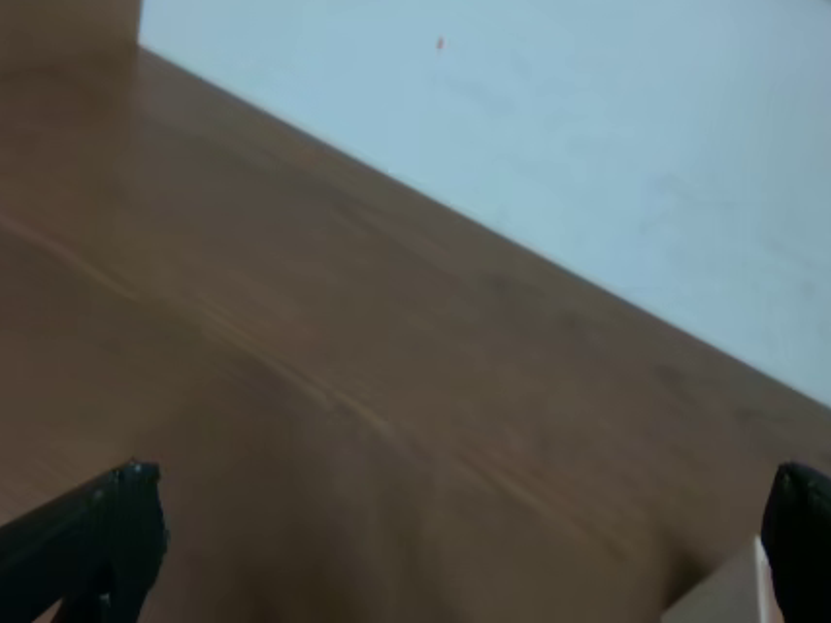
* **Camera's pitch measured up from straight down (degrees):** 52
